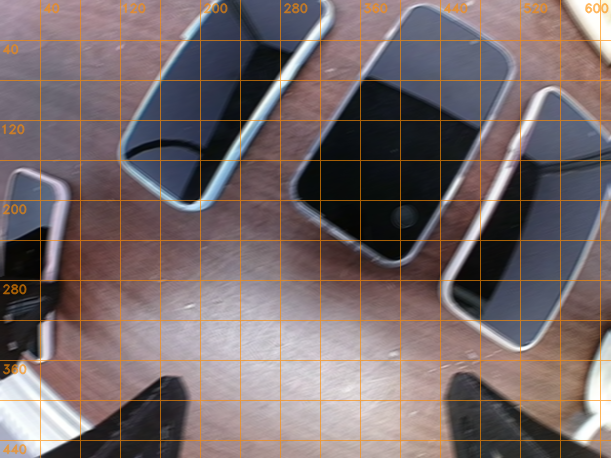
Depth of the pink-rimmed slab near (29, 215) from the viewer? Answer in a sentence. The camera is separated from the pink-rimmed slab near (29, 215) by 184 millimeters.
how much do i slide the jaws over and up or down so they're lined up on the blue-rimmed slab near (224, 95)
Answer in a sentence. Lining the jaws up with the blue-rimmed slab near (224, 95) requires a translation of 50 millimeters to the left and 87 millimeters up.
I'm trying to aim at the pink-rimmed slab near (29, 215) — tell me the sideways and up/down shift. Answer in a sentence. Depth aside, aligning with the pink-rimmed slab near (29, 215) needs a move of 219 millimeters to the left and 21 millimeters up.
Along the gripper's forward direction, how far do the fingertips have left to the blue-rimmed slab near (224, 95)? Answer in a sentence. The gripper's remaining advance to be level with the blue-rimmed slab near (224, 95) is 122 millimeters.
